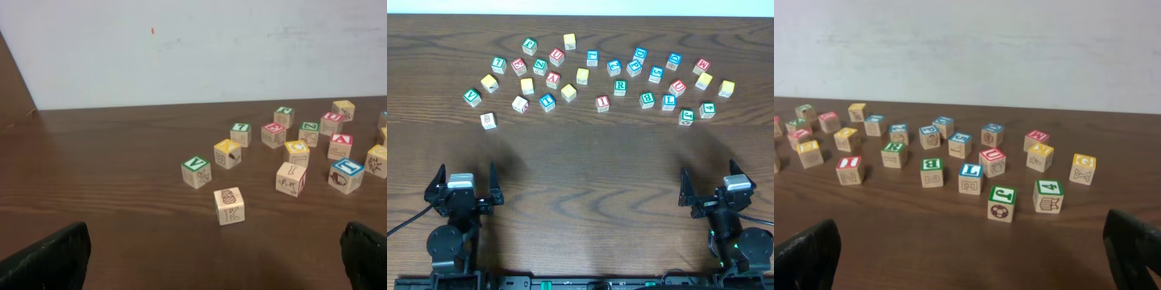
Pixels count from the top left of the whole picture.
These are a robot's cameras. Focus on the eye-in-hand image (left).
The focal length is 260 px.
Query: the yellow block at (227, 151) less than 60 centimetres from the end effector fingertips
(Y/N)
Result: Y
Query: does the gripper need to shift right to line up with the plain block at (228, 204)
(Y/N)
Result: Y
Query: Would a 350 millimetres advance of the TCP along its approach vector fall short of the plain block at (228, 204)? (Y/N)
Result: N
